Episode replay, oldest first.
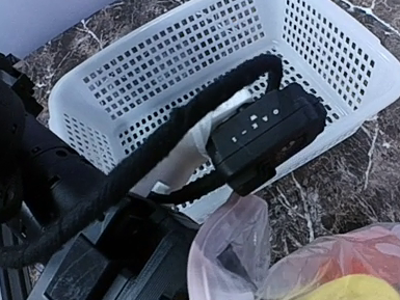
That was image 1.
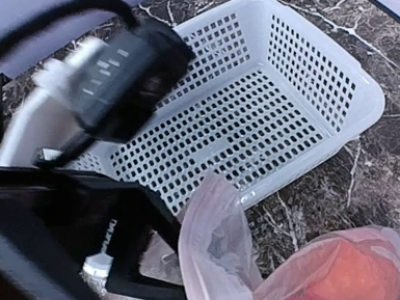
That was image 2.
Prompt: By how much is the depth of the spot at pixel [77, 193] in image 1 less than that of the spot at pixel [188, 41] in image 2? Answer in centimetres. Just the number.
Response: 31.7

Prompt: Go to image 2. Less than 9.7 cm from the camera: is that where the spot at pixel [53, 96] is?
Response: No.

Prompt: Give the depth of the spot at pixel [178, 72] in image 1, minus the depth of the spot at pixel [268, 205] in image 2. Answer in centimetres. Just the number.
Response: 7.2

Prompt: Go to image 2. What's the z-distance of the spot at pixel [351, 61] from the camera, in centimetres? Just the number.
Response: 35.2

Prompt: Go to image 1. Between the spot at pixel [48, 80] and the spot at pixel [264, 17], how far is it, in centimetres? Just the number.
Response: 40.5

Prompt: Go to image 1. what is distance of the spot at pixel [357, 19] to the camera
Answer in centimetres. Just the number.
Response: 48.2

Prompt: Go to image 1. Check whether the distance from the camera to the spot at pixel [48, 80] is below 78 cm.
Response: Yes.

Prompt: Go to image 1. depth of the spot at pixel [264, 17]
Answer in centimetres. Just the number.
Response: 46.8

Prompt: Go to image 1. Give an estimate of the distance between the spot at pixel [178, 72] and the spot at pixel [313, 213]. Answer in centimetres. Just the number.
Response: 25.6

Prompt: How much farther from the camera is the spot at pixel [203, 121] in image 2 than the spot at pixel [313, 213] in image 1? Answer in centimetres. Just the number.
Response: 12.6

